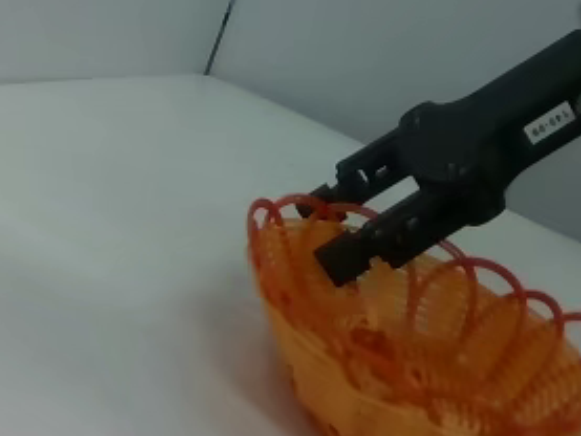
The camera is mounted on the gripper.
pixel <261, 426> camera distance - 0.44 m
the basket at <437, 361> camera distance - 0.50 m
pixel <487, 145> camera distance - 0.46 m
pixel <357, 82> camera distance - 0.91 m
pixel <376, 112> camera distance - 0.91 m
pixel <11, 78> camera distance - 0.73 m
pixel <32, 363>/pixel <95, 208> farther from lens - Pixel <95, 208>
